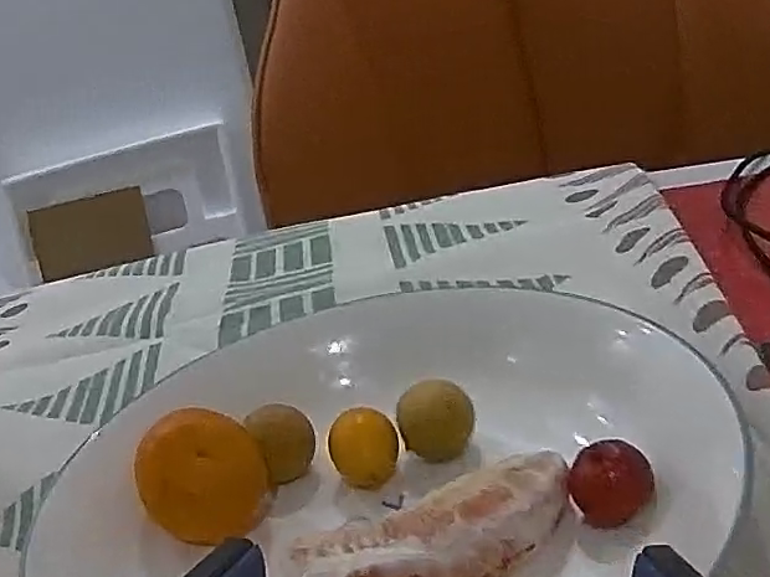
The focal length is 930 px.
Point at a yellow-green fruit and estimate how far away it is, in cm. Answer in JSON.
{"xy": [432, 417], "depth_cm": 29.0}
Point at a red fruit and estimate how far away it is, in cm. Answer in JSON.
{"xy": [612, 484], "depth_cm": 24.9}
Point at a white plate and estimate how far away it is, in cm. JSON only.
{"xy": [557, 372], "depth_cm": 30.2}
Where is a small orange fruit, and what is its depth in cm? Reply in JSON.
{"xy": [199, 462], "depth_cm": 27.1}
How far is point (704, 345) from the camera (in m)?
0.310
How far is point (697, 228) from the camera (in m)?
0.443
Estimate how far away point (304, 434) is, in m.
0.301
